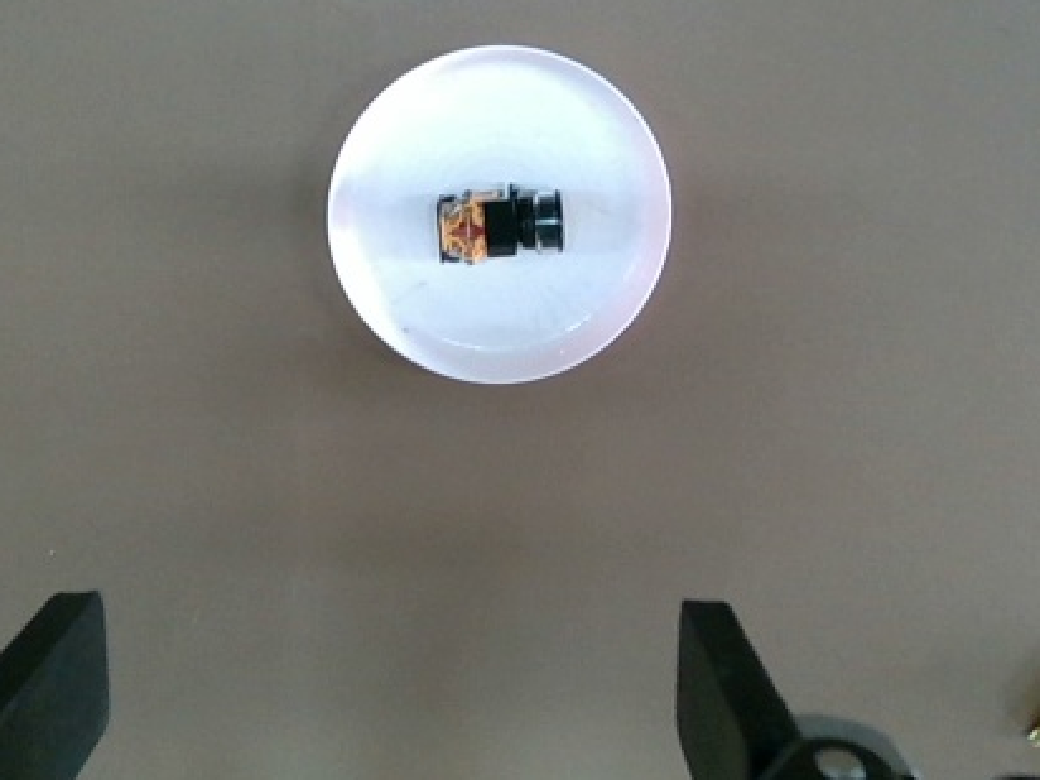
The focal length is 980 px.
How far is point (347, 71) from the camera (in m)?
0.52
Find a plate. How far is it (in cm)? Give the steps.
Pixel: (485, 114)
Endpoints: (329, 214), (670, 214)
Span in the image = 670 − 329 = 341 px
Physical span ≈ 18.6 cm
Depth = focal length × physical span ÷ span in the image = 980 × 18.6 ÷ 341 = 53.5 cm
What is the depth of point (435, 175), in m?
0.54
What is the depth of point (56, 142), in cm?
52.9
